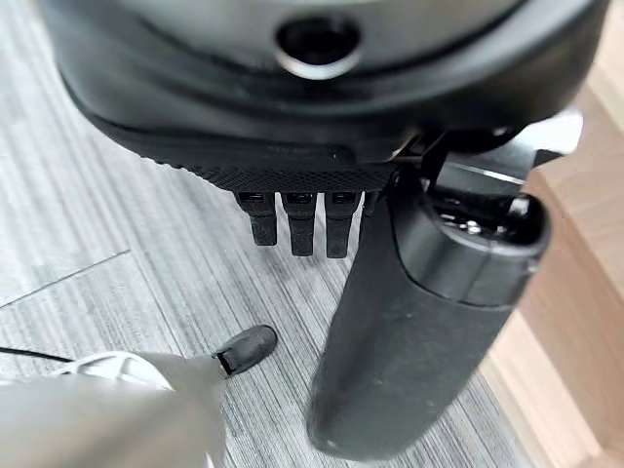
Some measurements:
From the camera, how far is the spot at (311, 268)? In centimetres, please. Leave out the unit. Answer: 58.5
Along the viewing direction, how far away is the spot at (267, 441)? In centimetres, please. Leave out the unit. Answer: 51.8
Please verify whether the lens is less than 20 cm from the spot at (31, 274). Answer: No
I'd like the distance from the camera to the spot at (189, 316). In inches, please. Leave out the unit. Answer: 21.3
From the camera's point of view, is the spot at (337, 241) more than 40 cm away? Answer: No
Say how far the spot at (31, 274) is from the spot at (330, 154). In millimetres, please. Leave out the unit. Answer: 704
